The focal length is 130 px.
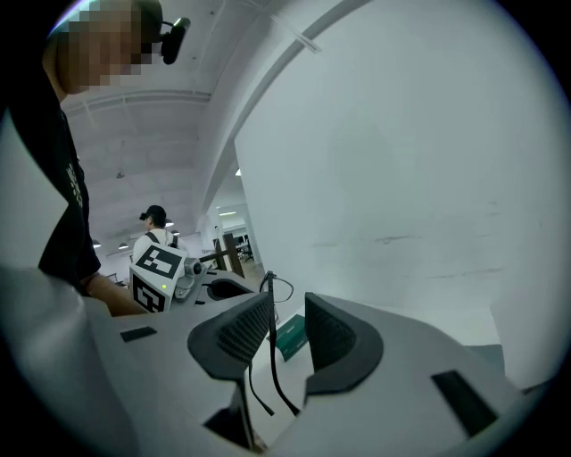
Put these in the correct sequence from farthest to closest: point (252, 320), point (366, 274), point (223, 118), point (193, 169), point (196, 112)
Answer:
1. point (193, 169)
2. point (196, 112)
3. point (223, 118)
4. point (366, 274)
5. point (252, 320)

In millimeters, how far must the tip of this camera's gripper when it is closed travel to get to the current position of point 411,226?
484

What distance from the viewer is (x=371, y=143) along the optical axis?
1.265 ft

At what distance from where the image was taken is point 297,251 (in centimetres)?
79.4

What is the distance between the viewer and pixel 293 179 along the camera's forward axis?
0.699 m

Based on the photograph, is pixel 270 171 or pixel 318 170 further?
pixel 270 171

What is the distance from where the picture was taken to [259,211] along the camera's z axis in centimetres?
103.1

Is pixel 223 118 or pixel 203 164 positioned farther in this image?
pixel 203 164

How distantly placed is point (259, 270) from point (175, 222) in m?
3.918

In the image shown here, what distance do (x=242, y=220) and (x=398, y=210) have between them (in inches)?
190.54

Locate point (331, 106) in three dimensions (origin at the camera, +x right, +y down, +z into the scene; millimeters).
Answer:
(187, -506, 443)

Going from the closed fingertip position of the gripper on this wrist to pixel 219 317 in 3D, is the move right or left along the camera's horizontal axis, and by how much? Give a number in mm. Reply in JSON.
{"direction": "left", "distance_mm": 32}

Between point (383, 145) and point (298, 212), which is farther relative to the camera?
point (298, 212)

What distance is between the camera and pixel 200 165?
2393 mm

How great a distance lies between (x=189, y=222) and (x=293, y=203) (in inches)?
220.77

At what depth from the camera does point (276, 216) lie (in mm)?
884

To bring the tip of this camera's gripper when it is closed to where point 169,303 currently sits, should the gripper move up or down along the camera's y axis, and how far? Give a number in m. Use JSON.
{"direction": "down", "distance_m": 0.040}

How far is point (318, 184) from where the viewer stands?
595mm

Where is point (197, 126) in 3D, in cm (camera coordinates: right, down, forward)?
(-186.5, -209.0, 211.8)

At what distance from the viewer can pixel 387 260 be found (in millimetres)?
427

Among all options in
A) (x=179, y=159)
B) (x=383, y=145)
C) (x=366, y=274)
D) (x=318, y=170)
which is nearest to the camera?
(x=383, y=145)

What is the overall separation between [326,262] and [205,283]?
57.5cm

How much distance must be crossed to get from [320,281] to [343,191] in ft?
1.588

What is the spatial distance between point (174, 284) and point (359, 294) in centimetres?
65.8

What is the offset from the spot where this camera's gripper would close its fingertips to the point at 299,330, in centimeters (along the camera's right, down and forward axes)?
(4.9, 30.6, 28.9)

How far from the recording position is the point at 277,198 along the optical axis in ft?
2.730

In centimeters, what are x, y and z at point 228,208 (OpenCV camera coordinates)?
(-199.5, -61.9, 438.5)
